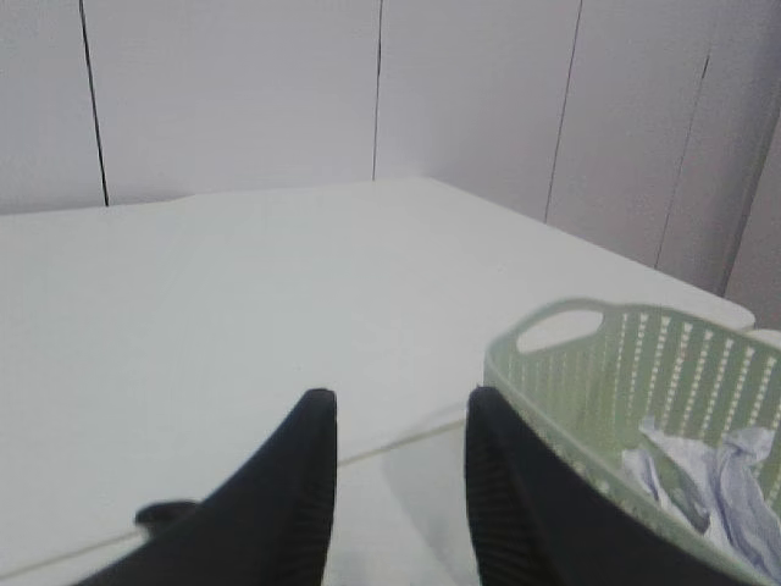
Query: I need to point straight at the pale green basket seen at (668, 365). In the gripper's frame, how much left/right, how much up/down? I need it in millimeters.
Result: The gripper should go 157 mm right and 103 mm down.
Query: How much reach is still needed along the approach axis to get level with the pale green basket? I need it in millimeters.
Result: 208 mm along the approach axis.
